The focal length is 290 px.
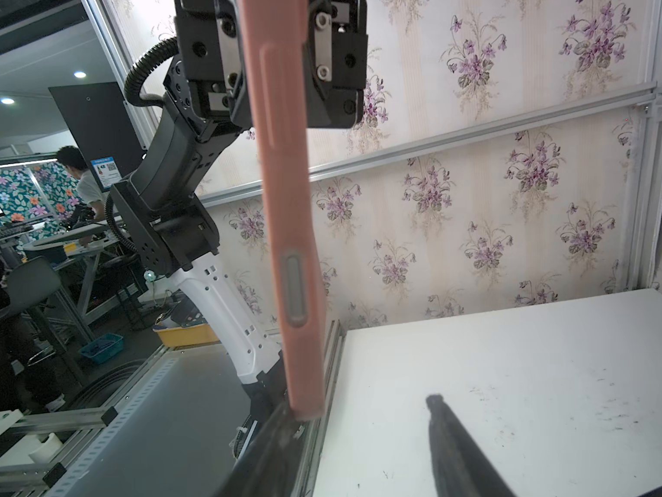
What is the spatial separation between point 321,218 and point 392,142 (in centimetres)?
23.9

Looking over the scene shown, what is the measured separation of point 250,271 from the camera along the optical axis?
0.82 metres

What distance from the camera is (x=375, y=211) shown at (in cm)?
70.4

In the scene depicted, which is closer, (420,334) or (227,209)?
(420,334)

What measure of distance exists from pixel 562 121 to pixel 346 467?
2.399 feet

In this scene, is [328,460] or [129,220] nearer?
[129,220]

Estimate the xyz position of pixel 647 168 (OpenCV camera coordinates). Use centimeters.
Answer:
(64.2, -15.2, 53.4)

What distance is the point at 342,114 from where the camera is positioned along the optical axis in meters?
0.18

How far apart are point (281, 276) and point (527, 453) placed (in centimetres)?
50.5

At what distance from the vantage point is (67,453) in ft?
2.17

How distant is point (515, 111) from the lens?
1.877 feet

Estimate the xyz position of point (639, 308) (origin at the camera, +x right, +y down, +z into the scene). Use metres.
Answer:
(0.640, 0.115, 0.546)

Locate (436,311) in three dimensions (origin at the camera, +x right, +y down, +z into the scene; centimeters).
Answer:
(28.8, 15.9, 76.4)

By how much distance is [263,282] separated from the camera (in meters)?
0.83

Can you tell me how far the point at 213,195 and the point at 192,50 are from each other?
1.919 feet

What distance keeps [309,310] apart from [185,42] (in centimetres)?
16.6

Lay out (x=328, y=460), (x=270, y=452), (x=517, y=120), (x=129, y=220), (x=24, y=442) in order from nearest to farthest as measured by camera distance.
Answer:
(x=270, y=452) < (x=129, y=220) < (x=328, y=460) < (x=517, y=120) < (x=24, y=442)

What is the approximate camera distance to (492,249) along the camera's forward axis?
2.241ft

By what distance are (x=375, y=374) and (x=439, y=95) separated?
1.839ft

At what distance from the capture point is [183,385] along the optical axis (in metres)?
0.76

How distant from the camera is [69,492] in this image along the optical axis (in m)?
0.57

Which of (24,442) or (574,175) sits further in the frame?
(24,442)

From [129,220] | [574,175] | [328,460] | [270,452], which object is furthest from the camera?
[574,175]
